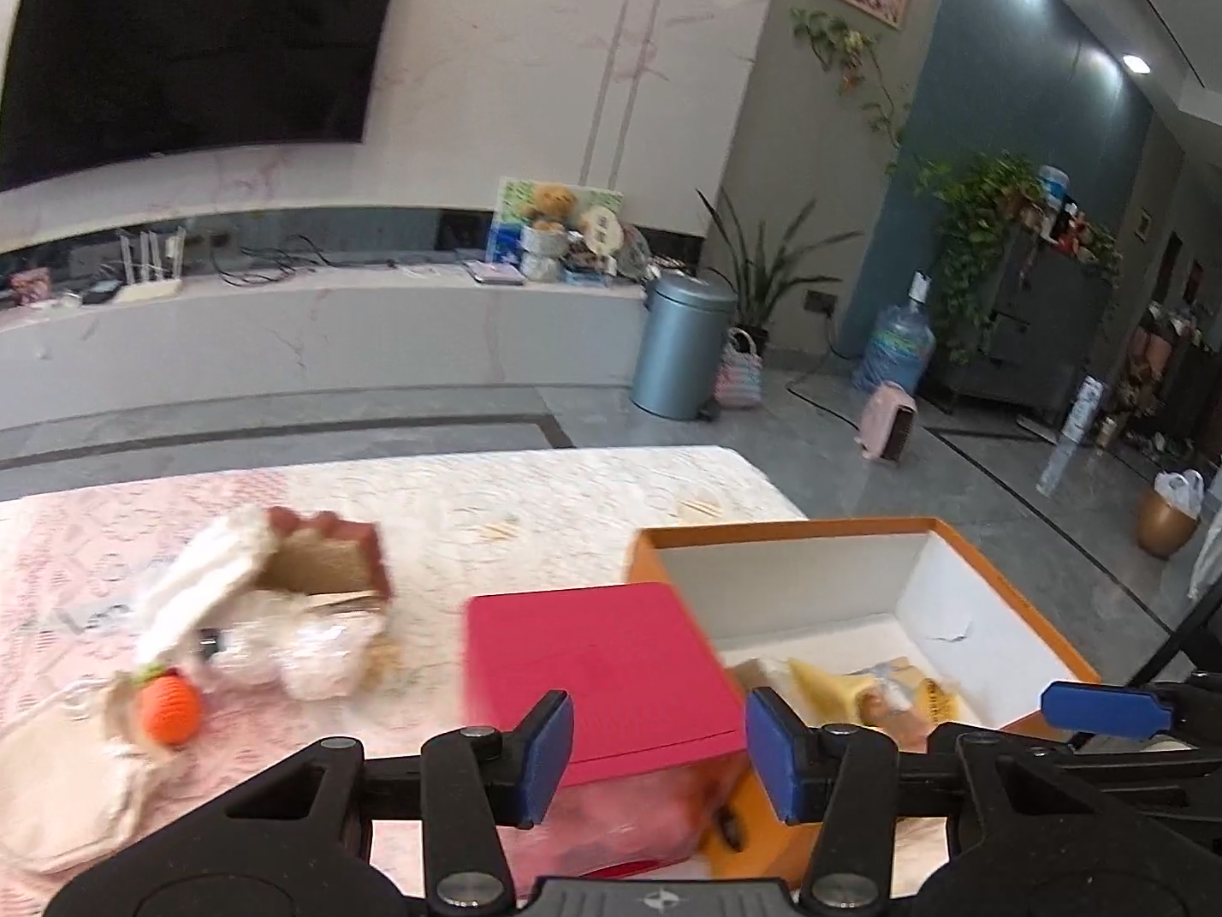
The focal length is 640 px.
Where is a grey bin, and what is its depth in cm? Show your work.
Pixel: (688, 309)
Edge pixels: (642, 338), (721, 357)
Size in the image = sqrt((721 - 642)**2 + (357 - 338)**2) = 81 px
Physical size ~ 23.2 cm
Distance = focal length * physical size / size in the image = 640 * 23.2 / 81 = 183.3 cm
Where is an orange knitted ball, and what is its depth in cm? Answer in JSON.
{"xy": [169, 704], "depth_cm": 28.7}
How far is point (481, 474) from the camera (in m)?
0.619
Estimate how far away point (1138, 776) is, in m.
0.118
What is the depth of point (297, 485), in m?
0.535
